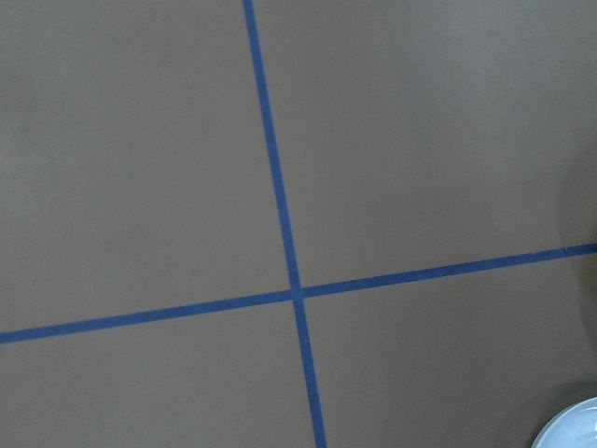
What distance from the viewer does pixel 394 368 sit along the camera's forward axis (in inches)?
16.76

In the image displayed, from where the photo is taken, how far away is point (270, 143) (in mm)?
445

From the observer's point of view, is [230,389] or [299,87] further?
[299,87]

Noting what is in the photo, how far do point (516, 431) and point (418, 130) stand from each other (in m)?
0.299

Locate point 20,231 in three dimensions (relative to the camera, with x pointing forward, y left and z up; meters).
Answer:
(0.427, 0.300, -0.006)

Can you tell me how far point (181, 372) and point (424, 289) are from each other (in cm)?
23.9

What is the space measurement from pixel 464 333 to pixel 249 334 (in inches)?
7.93

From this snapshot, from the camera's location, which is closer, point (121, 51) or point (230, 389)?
point (230, 389)

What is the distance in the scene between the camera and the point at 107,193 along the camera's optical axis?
0.435 metres

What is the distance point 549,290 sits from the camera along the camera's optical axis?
436 mm

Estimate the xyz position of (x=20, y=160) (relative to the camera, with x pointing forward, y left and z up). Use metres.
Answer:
(0.435, 0.305, 0.062)

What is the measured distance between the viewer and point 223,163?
442 mm

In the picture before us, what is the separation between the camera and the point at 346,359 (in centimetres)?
42.5

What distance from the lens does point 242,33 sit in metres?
0.460

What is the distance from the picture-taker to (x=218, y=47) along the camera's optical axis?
45.7 centimetres

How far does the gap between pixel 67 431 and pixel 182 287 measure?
0.536 ft

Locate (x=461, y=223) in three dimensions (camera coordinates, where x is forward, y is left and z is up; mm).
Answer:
(442, -119, 1)

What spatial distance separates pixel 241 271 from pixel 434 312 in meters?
0.187

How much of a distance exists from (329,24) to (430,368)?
351 millimetres

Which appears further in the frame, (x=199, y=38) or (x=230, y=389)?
(x=199, y=38)

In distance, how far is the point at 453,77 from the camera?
45.9 centimetres
